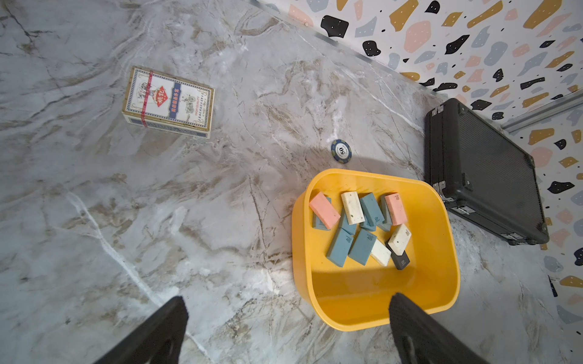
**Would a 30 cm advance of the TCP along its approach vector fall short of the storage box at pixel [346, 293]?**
no

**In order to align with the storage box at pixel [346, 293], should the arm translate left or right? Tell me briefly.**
My answer: right.

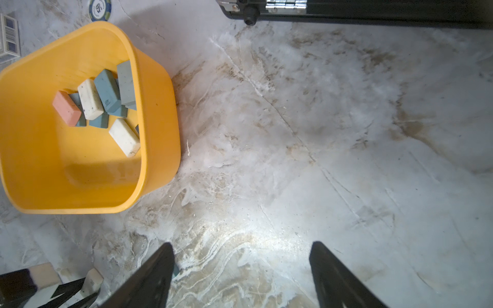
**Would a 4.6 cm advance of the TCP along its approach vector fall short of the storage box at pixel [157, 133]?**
yes

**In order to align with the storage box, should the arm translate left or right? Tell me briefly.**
My answer: left.

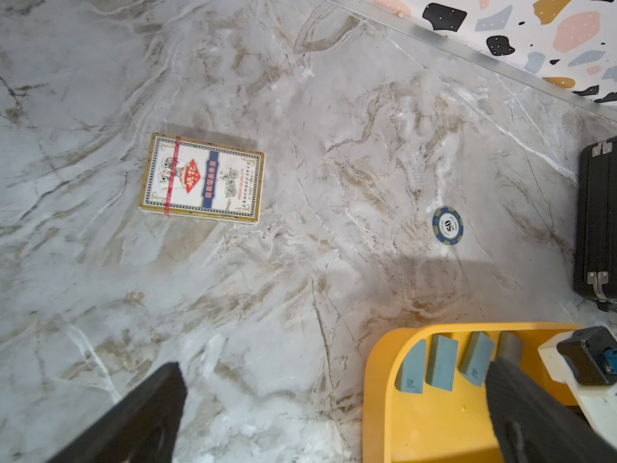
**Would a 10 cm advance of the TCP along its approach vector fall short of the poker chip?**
yes

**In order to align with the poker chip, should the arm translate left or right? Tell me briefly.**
My answer: right.

